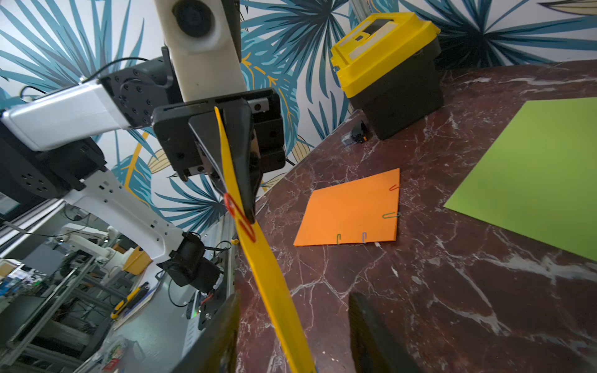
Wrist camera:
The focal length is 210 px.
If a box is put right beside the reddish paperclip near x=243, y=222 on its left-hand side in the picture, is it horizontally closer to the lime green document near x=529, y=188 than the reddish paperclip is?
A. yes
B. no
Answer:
B
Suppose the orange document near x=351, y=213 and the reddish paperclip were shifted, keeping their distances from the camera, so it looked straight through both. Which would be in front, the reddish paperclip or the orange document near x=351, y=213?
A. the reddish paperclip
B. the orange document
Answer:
A
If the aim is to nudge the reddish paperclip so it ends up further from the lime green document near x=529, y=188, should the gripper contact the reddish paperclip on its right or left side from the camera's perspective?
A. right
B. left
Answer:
A
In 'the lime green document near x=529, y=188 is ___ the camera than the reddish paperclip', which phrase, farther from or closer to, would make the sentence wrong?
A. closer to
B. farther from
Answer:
A
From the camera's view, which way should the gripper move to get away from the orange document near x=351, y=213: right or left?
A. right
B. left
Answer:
B
